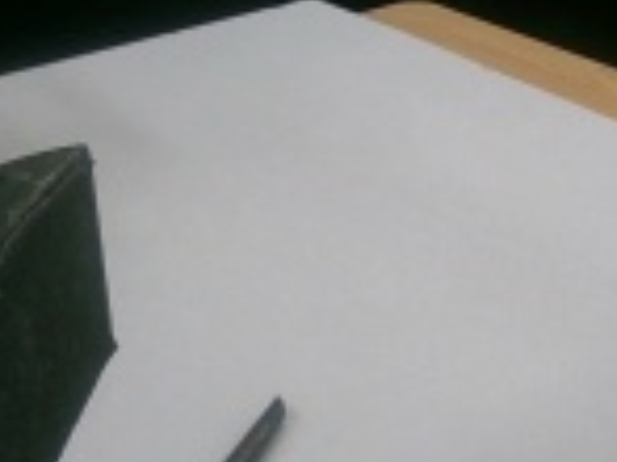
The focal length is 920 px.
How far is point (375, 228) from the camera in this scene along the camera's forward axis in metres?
0.42

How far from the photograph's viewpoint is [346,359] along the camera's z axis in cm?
34.5

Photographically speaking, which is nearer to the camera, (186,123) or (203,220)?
(203,220)

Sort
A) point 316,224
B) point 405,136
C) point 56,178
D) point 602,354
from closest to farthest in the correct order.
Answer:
point 56,178 < point 602,354 < point 316,224 < point 405,136

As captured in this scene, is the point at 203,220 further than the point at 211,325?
Yes

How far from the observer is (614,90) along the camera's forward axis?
0.58 meters

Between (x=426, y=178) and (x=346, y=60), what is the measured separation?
0.17 meters

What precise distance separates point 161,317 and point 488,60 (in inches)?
14.01

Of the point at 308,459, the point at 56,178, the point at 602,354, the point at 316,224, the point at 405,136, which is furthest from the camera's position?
the point at 405,136

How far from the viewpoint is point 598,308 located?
359mm

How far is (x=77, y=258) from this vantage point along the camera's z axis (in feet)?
0.33

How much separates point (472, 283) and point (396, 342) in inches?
2.00

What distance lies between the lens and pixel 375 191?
1.484 ft

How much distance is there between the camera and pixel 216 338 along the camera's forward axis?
14.21 inches

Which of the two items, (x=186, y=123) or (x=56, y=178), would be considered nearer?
(x=56, y=178)

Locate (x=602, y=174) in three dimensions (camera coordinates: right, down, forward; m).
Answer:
(0.149, -0.029, 0.453)

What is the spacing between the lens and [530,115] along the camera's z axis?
1.694ft

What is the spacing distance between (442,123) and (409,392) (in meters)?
0.23

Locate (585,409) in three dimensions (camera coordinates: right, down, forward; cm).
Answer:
(9.6, 6.2, 31.0)

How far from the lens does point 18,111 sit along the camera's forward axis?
56.1 centimetres

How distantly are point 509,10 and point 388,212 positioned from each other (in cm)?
126.8

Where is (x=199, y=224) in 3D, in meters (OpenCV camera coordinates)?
(-0.051, -0.003, 0.437)

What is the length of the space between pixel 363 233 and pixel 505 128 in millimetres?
133
